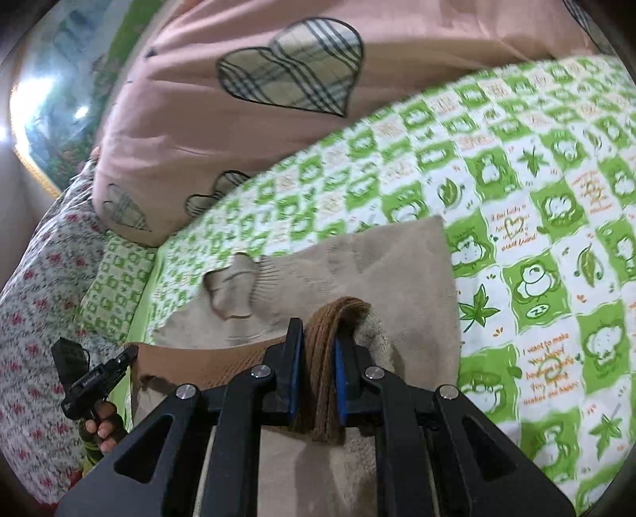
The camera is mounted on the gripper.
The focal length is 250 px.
camera-to-spot at column 166, row 105 distance (centimeters): 30.5
the spot at column 287, row 363 depth estimate (centimeters): 8.4
Distance (the spot at column 377, row 287, the spot at column 478, row 304) (centimeters): 7.9
depth reading for the spot at column 313, row 59 (centimeters): 24.9
3D dist the spot at column 177, row 124 to the spot at column 241, row 296 (centimeters): 33.9
the spot at column 377, row 287 camera distance (centimeters): 18.2
